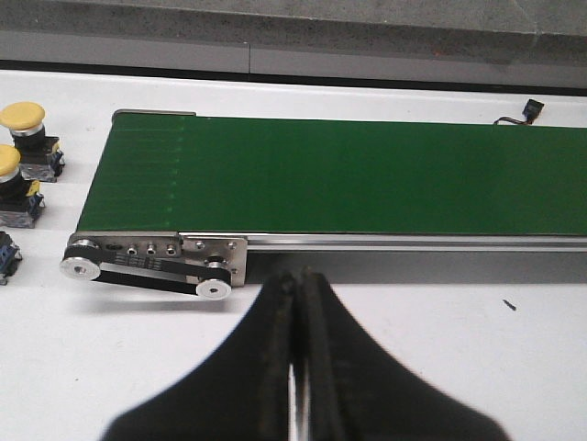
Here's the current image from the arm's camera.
Input: Straight-line distance, gripper fingertips to the yellow button at 23,115?
Output: 40 centimetres
